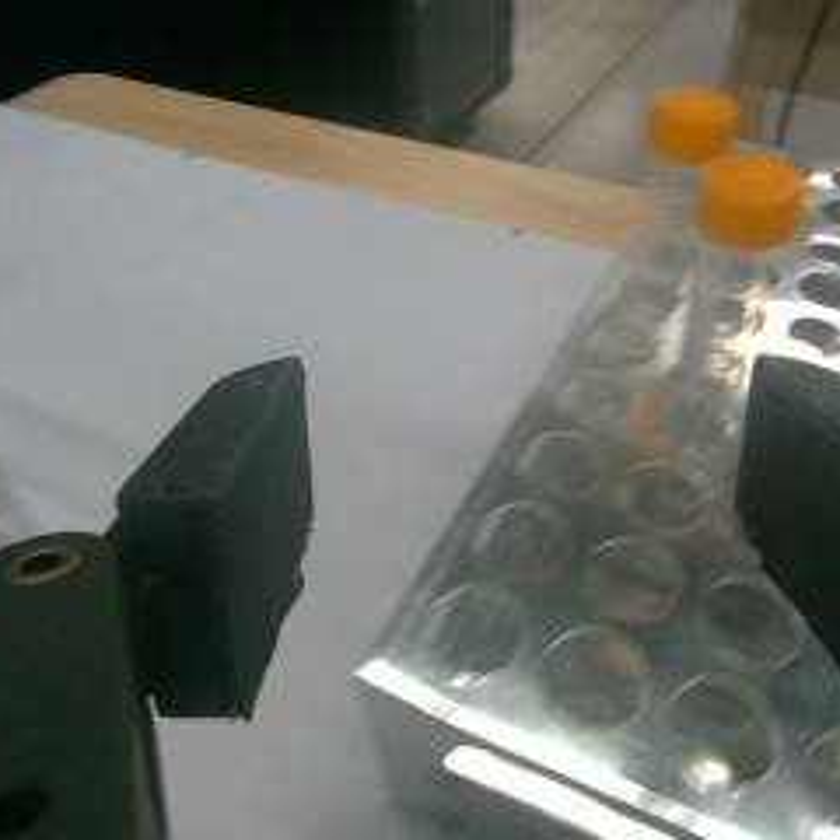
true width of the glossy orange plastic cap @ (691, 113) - 1.9 centimetres
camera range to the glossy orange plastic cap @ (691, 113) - 17.7 centimetres
